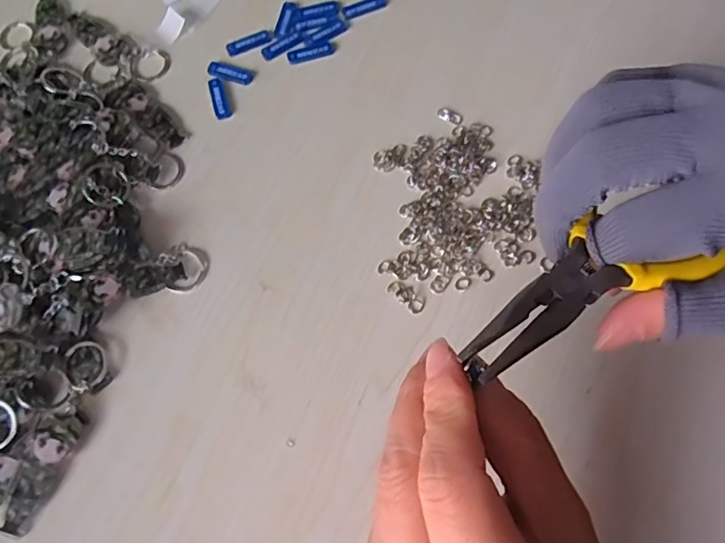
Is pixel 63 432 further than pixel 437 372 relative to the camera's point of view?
Yes

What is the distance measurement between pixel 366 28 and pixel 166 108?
0.14 metres

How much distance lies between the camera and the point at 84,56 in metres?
0.34

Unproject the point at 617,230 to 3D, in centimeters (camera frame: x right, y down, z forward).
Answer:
(8.1, -1.3, 16.5)

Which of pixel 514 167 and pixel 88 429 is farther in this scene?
pixel 514 167

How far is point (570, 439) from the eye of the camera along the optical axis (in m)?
0.25

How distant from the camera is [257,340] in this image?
0.903ft

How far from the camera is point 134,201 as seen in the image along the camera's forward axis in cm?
30.6

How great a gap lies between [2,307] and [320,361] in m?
0.17

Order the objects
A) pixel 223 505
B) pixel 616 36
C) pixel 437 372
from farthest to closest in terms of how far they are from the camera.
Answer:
pixel 616 36, pixel 223 505, pixel 437 372

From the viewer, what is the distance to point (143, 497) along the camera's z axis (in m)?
0.25

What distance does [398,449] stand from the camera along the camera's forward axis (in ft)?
0.47

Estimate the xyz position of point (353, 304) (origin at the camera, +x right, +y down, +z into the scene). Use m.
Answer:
(-0.005, 0.018, 0.280)

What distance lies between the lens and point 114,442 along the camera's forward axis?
26.1cm

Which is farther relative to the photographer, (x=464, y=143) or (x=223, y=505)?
(x=464, y=143)

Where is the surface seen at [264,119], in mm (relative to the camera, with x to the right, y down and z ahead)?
(-62, -96, 326)

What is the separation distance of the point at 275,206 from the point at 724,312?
0.22 m

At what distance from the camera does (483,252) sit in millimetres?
285

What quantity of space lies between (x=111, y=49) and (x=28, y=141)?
8.4 centimetres

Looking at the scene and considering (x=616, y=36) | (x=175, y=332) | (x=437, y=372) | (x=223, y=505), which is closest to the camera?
(x=437, y=372)

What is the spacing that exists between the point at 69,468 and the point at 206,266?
12.2cm

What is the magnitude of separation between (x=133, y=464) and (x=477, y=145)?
25.4 cm

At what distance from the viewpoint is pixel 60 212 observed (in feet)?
0.96
